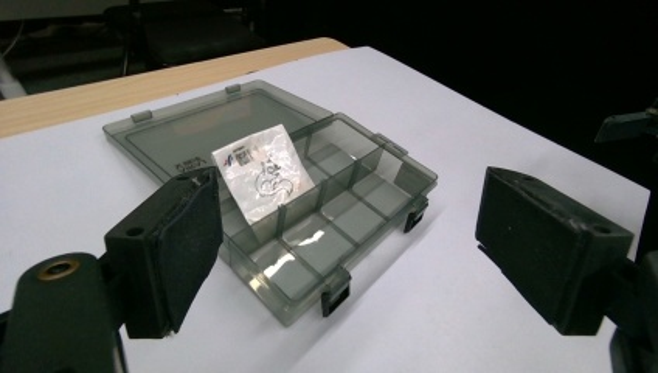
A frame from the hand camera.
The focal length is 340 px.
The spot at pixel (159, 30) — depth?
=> About 39.8 in.
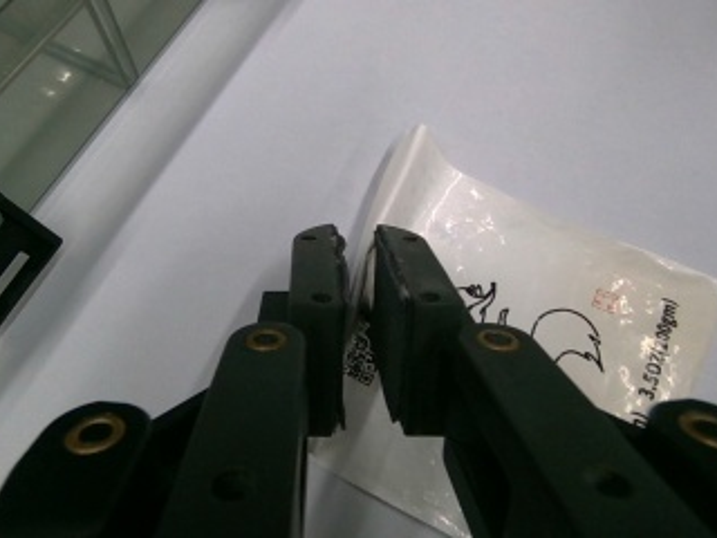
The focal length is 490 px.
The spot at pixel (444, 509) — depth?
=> About 3.9 in.
